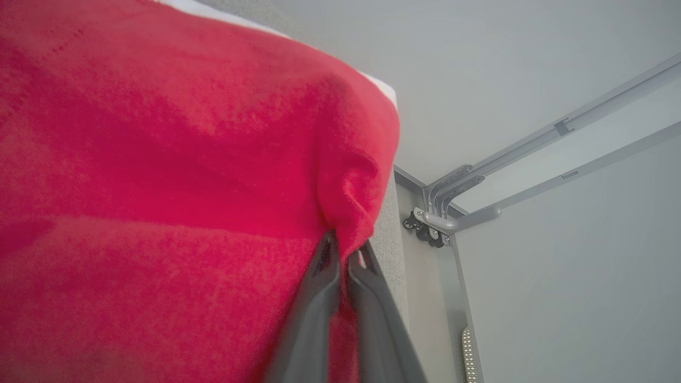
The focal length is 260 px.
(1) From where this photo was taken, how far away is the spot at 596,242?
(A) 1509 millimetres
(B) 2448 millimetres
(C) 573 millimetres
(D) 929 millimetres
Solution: (C) 573 millimetres
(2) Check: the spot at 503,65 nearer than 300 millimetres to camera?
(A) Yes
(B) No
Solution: (B) No
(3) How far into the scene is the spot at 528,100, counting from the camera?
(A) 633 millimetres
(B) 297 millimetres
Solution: (A) 633 millimetres
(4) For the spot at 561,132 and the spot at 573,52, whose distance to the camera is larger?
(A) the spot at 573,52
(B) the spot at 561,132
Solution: (B) the spot at 561,132
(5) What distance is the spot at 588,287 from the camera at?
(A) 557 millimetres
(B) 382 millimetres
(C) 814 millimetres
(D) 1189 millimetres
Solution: (A) 557 millimetres
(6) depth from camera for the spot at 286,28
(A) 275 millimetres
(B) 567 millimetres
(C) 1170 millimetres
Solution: (A) 275 millimetres
